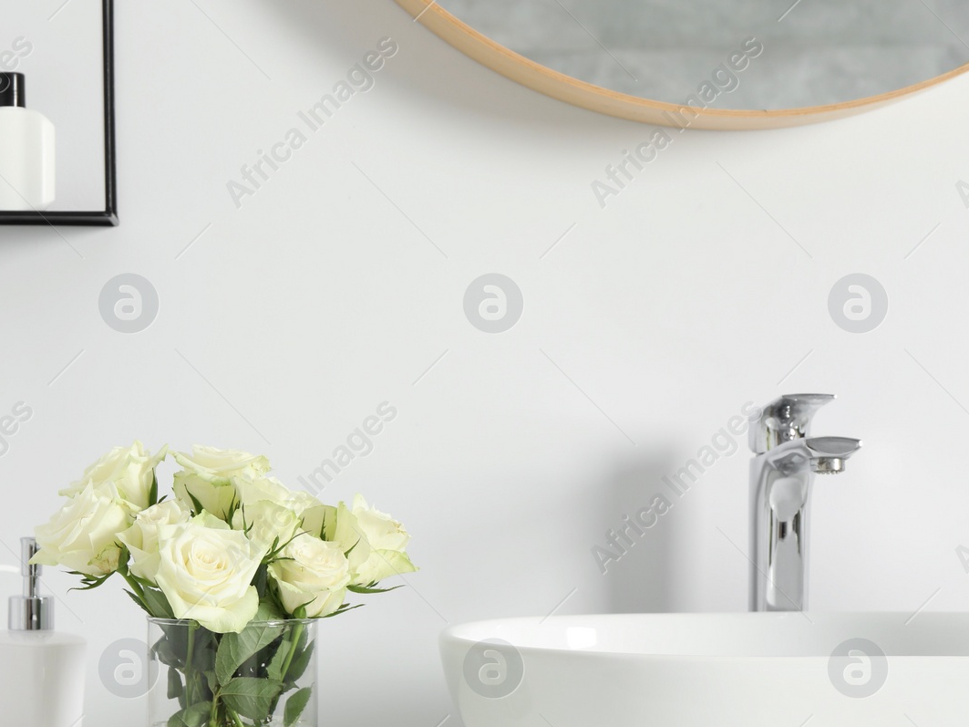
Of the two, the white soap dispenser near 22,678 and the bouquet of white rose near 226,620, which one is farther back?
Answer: The white soap dispenser.
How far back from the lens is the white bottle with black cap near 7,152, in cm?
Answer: 119.9 centimetres.
